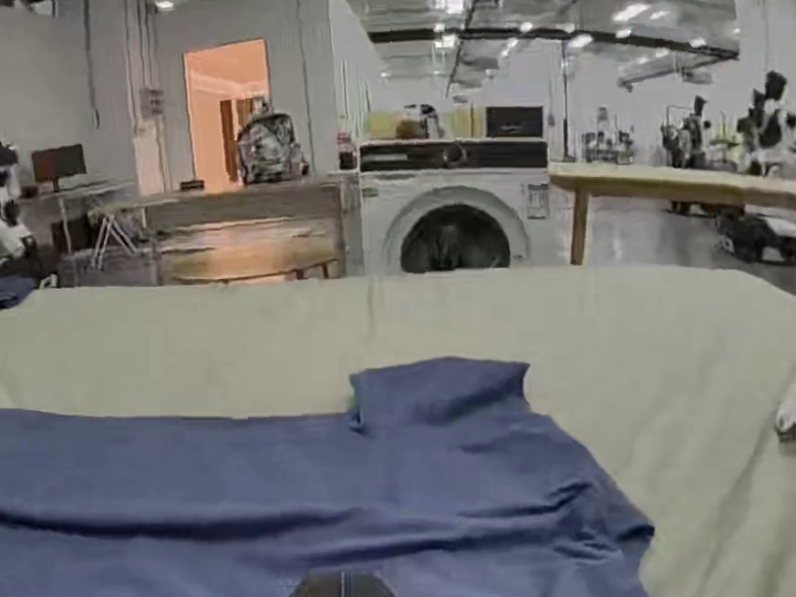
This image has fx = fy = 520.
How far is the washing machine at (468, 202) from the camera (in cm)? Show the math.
True span ≈ 58.2 cm
Edges: (360, 209), (549, 197)
Span in pixels = √((549 − 360)² + (209 − 197)²) = 189 px
Distance = focal length × true span ÷ span in pixels = 520 × 58.2 ÷ 189 = 160.1 cm
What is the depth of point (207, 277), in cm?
181.8
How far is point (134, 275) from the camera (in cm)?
414.0
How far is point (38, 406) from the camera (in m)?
0.590
